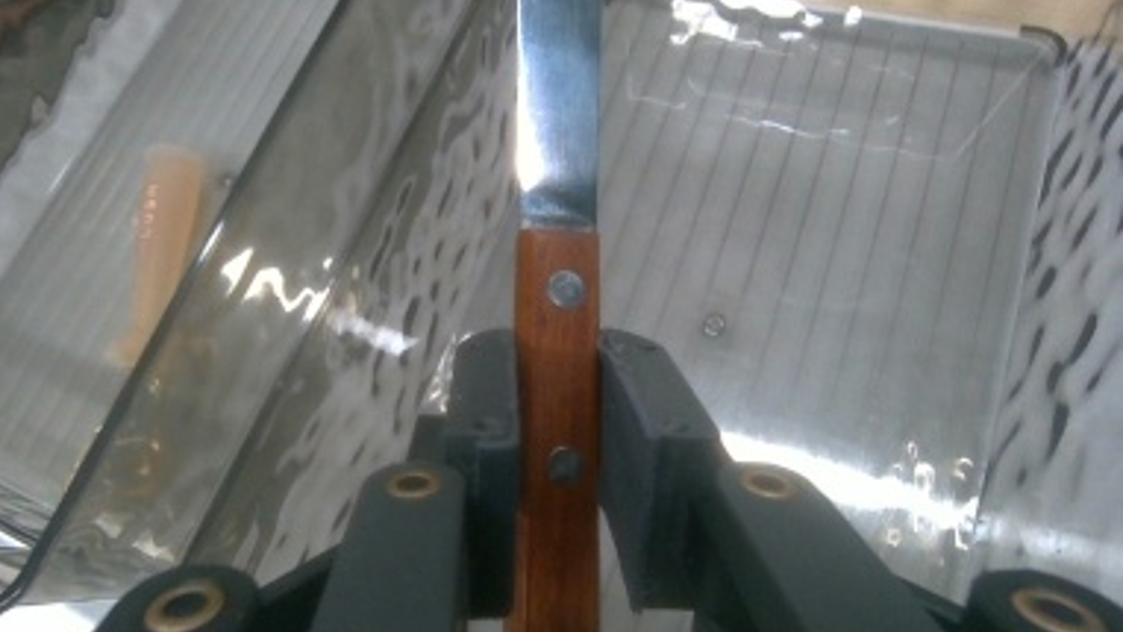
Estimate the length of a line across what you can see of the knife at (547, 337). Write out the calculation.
Actual size ≈ 1.0 cm
Endpoints: (520, 337), (596, 338)
Size in the image = √((596 − 520)² + (338 − 337)²) = 76 px
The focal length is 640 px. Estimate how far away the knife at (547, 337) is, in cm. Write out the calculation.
Distance = focal length × actual size / size in the image = 640 × 1.0 / 76 = 8.4 cm
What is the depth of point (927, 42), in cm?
21.0
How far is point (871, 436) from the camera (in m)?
0.172
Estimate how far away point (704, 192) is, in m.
0.205
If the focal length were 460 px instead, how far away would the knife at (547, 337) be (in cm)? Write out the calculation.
Distance = focal length × actual size / size in the image = 460 × 1.0 / 76 = 6.1 cm
